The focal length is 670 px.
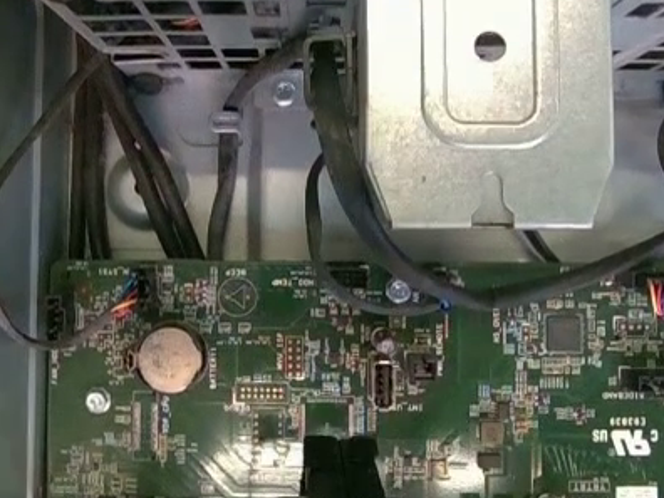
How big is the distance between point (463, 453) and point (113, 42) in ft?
0.533

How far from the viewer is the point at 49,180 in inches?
8.21

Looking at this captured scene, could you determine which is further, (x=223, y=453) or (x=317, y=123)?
(x=223, y=453)

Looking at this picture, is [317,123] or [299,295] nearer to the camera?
[317,123]

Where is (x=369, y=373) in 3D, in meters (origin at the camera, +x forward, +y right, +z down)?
(0.211, 0.012, 0.038)

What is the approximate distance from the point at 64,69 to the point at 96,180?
1.50 inches

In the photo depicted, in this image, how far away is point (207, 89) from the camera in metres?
0.225

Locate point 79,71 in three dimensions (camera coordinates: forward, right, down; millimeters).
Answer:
(192, -75, -53)

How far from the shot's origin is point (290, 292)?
8.31 inches

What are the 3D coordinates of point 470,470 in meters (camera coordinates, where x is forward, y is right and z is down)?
(0.213, 0.043, 0.069)

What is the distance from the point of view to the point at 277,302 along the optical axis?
0.211m

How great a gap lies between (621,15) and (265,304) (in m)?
0.128

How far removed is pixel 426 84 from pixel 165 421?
13.8 cm

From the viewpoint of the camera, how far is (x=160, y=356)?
20.4cm

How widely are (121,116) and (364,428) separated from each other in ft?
0.417

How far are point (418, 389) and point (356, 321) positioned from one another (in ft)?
0.094

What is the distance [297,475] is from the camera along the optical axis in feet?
0.692

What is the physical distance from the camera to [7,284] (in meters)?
0.184

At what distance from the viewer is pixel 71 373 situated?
0.210 m

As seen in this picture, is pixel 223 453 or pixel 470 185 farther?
pixel 223 453

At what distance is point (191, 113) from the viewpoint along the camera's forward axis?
8.92 inches
